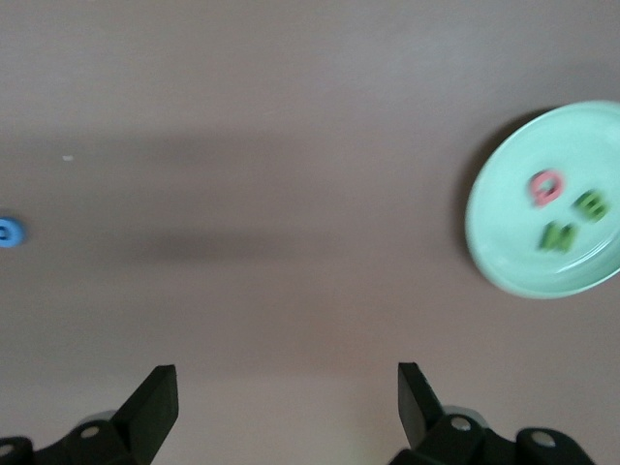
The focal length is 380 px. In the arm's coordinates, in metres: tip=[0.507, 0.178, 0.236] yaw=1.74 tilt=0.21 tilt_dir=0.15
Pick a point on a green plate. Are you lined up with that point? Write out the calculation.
Green plate: at (573, 140)
Going straight down, the gripper lands at: (299, 217)
Offset right in the image ≈ 0.273 m
Offset up in the image ≈ 0.075 m
Image right, in the arm's axes = (cos(yaw), sin(yaw)) = (cos(1.74), sin(1.74)) = (-0.168, 0.986)
Image up, in the arm's axes = (-sin(yaw), cos(yaw)) = (-0.986, -0.168)
Move = offset right × image right + offset up × image up = 0.273 × (-0.168, 0.986) + 0.075 × (-0.986, -0.168) = (-0.120, 0.257) m
Goal = tip + move = (0.507, 0.178) + (-0.120, 0.257) = (0.387, 0.435) m
Length of the move = √((-0.120)² + 0.257²) = 0.284 m
Lined up (within 0.02 m)? 0.284 ≥ 0.02, so no
